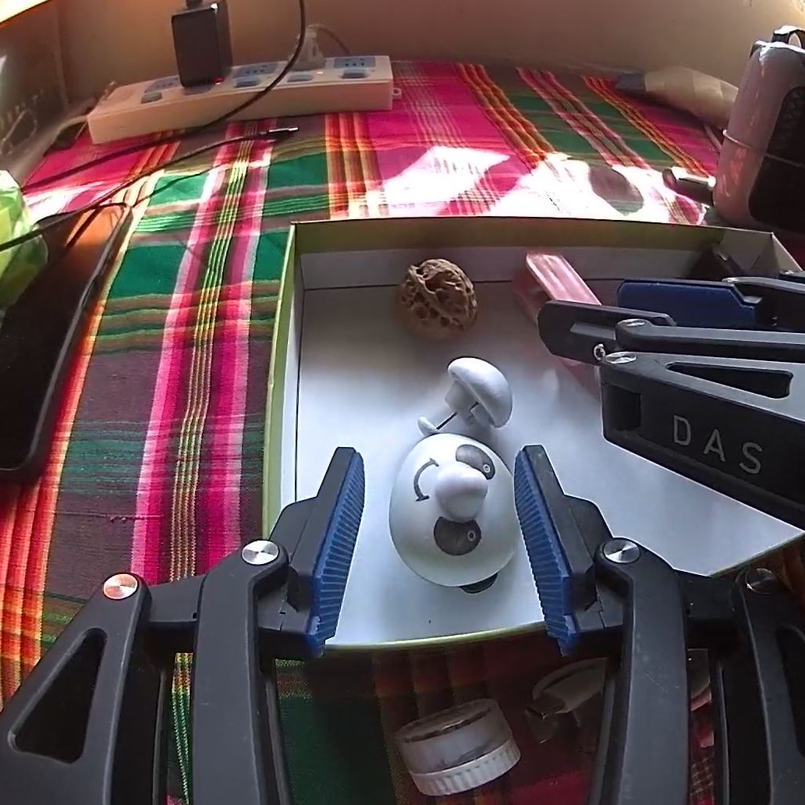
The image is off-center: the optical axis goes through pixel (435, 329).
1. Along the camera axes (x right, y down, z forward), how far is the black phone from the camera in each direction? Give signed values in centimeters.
[-17.9, 0.4, 15.5]
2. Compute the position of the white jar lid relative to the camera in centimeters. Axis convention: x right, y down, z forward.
[0.4, 8.9, 7.8]
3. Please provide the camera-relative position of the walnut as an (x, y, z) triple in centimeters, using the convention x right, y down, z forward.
[-0.1, -1.3, 16.8]
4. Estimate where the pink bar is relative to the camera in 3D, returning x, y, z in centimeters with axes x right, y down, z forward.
[4.3, -2.3, 17.9]
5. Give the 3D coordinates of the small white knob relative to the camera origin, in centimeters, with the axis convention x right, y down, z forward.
[1.2, 1.4, 14.4]
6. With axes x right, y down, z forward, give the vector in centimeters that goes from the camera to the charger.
[-17.8, -22.0, 28.1]
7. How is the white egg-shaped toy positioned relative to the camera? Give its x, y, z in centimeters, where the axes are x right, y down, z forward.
[0.3, 4.8, 11.6]
